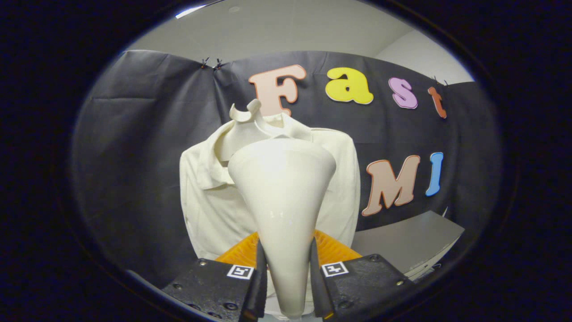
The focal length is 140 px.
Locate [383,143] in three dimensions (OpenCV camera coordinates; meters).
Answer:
(0.426, -0.106, 0.554)

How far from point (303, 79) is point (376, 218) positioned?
2.848ft

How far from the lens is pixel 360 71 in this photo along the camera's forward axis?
0.524m

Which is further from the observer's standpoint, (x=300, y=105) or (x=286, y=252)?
(x=300, y=105)

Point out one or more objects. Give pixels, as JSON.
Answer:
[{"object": "black cloth wall", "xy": [134, 156]}, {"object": "cream garment steamer", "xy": [282, 201]}, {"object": "cream collared shirt", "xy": [205, 197]}, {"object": "pale hanger", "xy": [243, 114]}]

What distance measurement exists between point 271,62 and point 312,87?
0.289 m

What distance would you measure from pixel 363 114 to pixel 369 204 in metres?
0.475

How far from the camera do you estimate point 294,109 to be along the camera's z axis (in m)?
0.584

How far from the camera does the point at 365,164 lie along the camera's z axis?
568 millimetres

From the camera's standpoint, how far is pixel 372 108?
54.5 centimetres

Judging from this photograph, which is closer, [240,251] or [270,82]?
[240,251]

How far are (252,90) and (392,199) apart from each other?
93.8 centimetres

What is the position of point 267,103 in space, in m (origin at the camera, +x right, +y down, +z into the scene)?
(-0.101, -0.314, 0.594)

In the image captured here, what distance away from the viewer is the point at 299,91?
1.884ft

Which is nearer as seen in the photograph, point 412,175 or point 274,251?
point 274,251

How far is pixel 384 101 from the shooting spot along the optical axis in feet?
1.741

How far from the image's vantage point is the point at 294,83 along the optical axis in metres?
0.573

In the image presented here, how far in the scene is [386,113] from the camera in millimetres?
538
